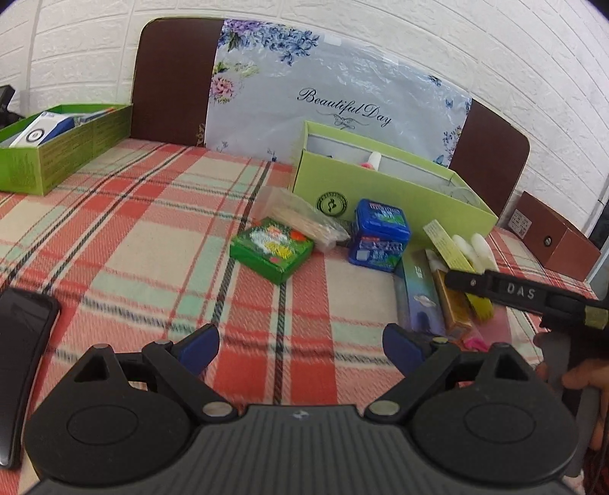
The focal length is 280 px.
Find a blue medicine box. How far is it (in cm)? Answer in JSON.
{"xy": [381, 231], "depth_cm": 26.9}
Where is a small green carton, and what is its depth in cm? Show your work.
Location: (271, 248)
Edge pixels: (243, 231), (300, 265)
Size in pixels = √((300 − 243)² + (265 − 231)²) = 66 px
True size ≈ 6.2 cm
Depth = focal length × true size / size in pixels = 280 × 6.2 / 66 = 26.3 cm
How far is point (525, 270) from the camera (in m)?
0.420
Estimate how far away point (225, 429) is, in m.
0.053
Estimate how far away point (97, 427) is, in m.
0.043
